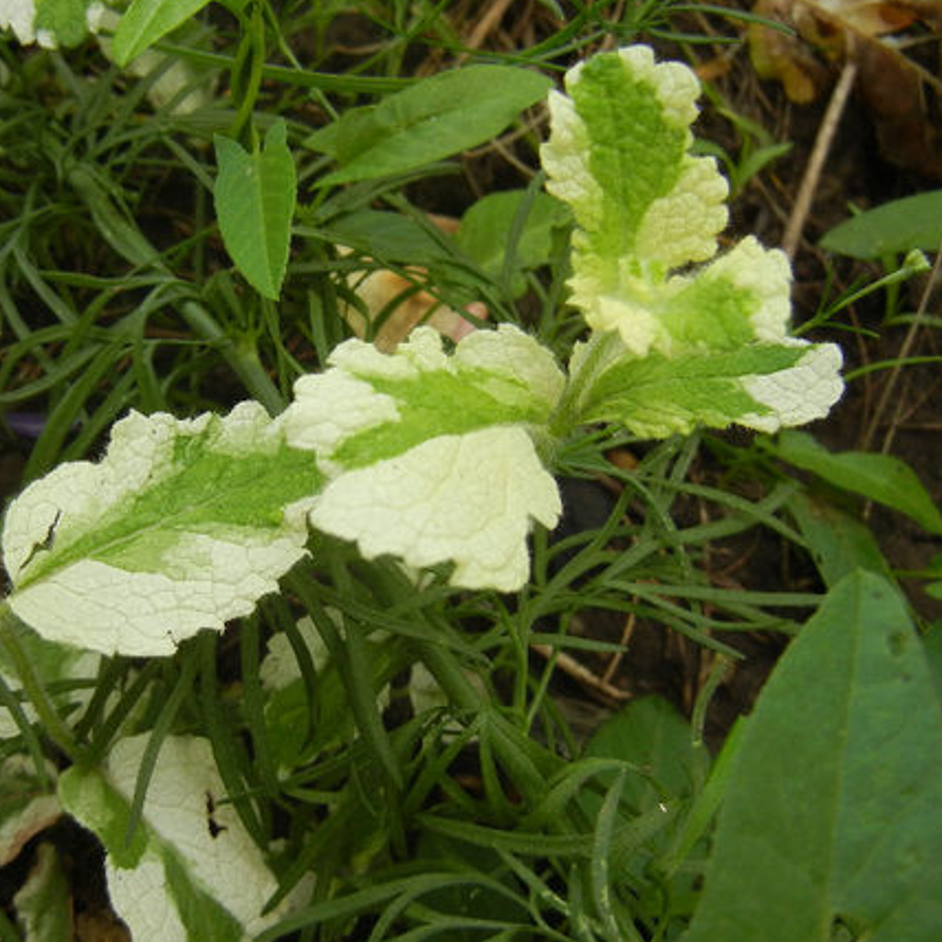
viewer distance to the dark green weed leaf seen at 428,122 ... 23 centimetres
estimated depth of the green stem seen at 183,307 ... 26 centimetres
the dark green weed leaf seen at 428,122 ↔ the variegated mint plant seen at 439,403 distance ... 6 centimetres
